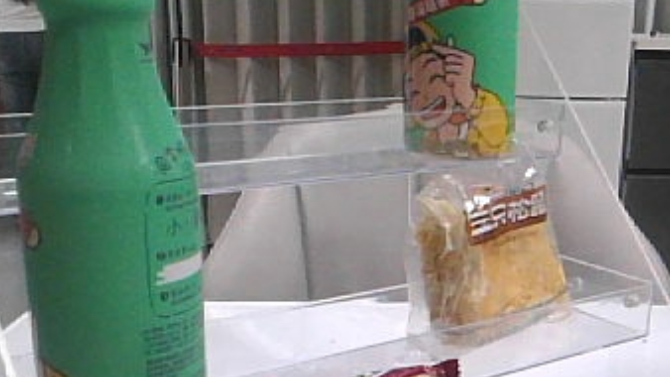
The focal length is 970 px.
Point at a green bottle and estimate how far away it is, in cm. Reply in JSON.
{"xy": [108, 181], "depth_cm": 34.8}
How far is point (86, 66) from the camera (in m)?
0.345
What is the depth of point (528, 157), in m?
0.554
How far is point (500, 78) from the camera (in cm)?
53.6
